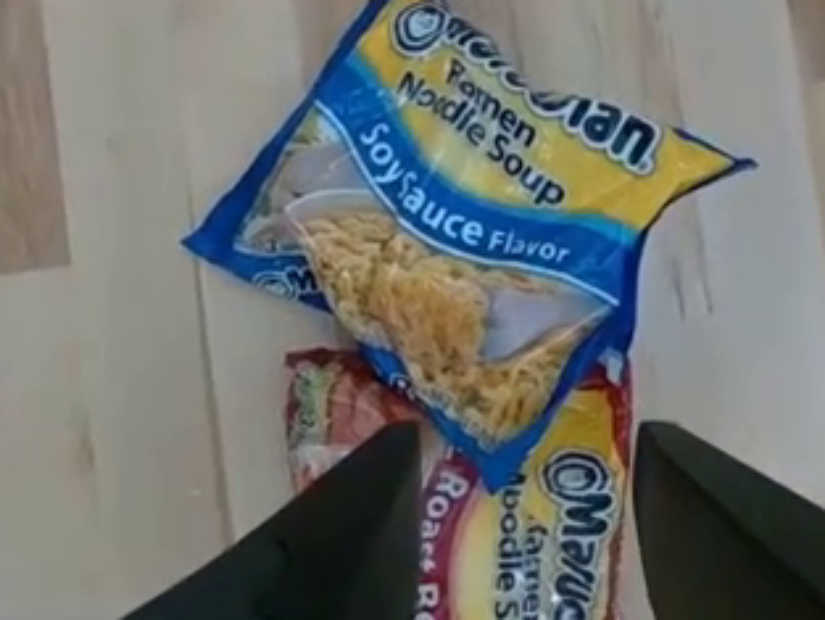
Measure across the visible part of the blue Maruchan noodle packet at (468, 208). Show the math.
True size ~ 12.6 cm
Edges: (312, 89), (632, 334)
Size in the image = sqrt((632 - 312)**2 + (334 - 89)**2) = 403 px
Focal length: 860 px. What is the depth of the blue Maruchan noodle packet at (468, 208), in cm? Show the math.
Depth = focal length * true size / size in the image = 860 * 12.6 / 403 = 26.9 cm
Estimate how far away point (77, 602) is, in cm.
28.3
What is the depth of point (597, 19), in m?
0.302
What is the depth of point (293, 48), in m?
0.297
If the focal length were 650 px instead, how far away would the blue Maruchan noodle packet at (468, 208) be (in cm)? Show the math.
Depth = focal length * true size / size in the image = 650 * 12.6 / 403 = 20.3 cm
